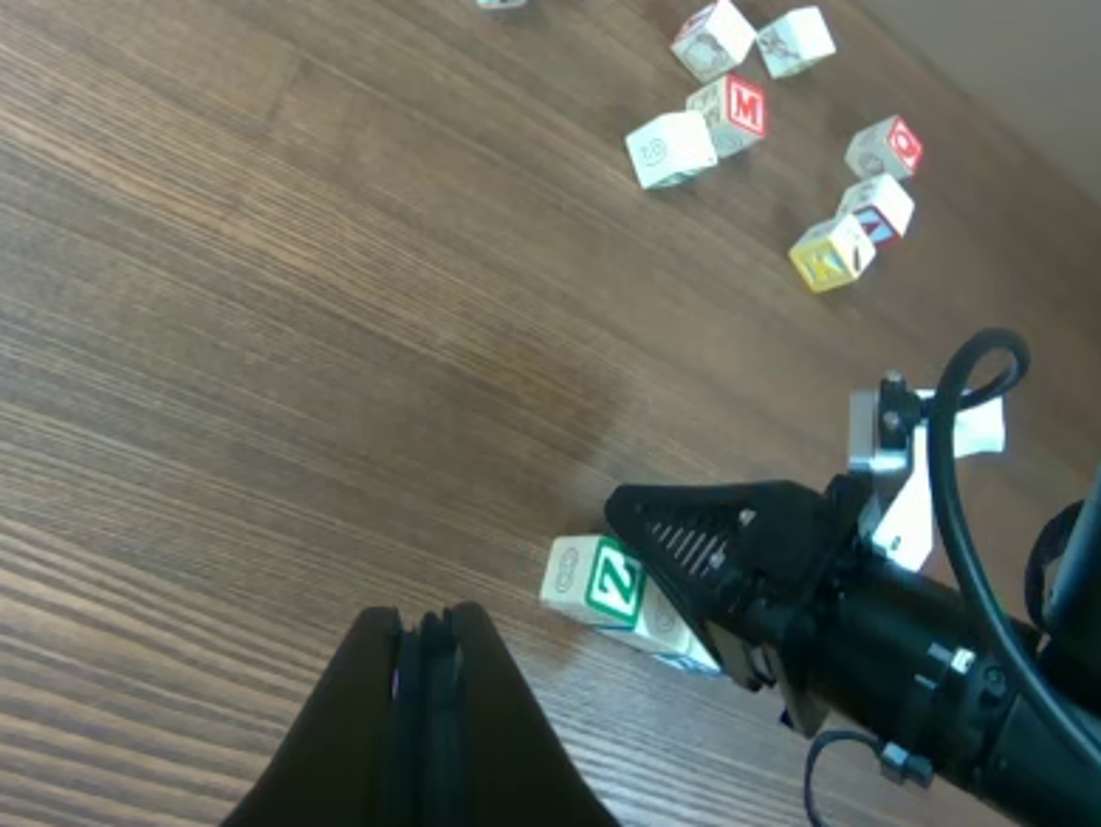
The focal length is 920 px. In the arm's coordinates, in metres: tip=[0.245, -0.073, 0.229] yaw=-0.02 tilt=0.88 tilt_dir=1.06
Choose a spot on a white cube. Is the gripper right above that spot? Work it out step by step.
White cube: at (667, 145)
Spot straight below the gripper: (57, 619)
Error right in the picture ≈ 0.259 m
Error up in the picture ≈ 0.227 m
Picture right, in the arm's axes = (cos(yaw), sin(yaw)) = (cos(-0.02), sin(-0.02)) = (1.000, -0.020)
Picture up, in the arm's axes = (-sin(yaw), cos(yaw)) = (0.020, 1.000)
Move = error right × picture right + error up × picture up = 0.259 × (1.000, -0.020) + 0.227 × (0.020, 1.000) = (0.264, 0.222) m
New position = tip + move = (0.245, -0.073) + (0.264, 0.222) = (0.509, 0.149) m
Length of the move = √(0.264² + 0.222²) = 0.345 m
Lined up (within 0.02 m)? 0.345 ≥ 0.02, so no
